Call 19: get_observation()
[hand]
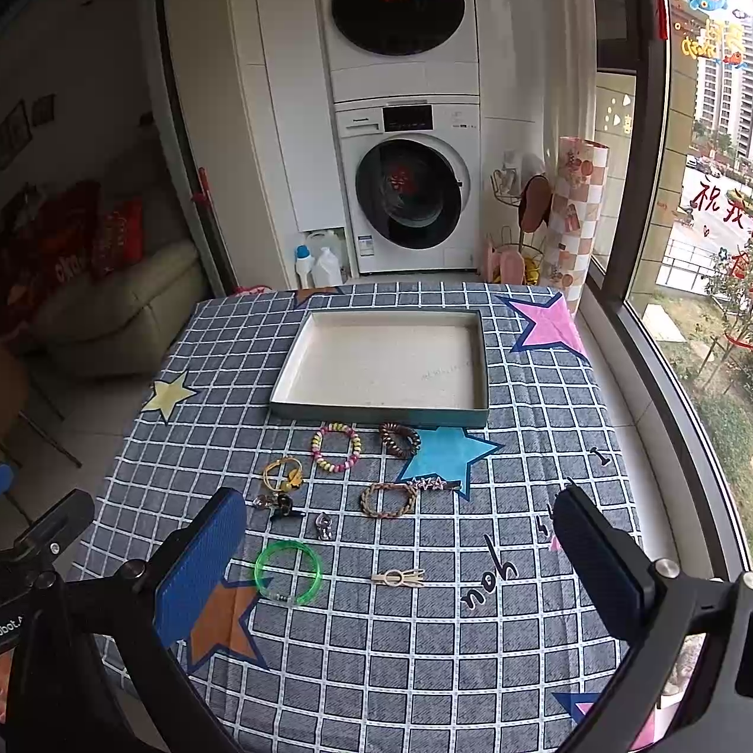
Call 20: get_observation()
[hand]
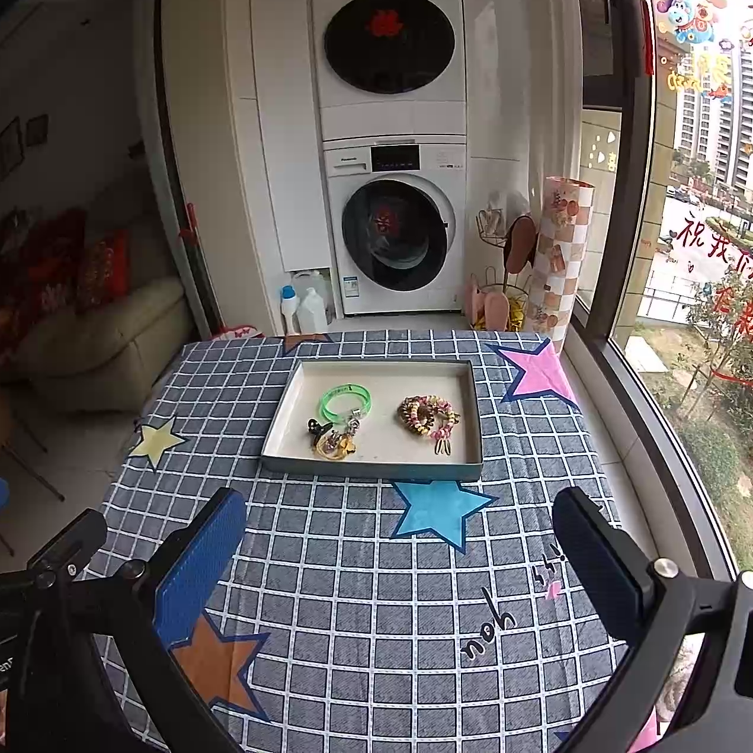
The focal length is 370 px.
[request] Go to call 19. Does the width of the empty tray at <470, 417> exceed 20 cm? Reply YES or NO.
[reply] YES
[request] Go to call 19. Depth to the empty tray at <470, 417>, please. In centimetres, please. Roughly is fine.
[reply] 45 cm
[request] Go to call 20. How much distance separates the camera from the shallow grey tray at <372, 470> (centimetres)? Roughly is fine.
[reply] 45 cm
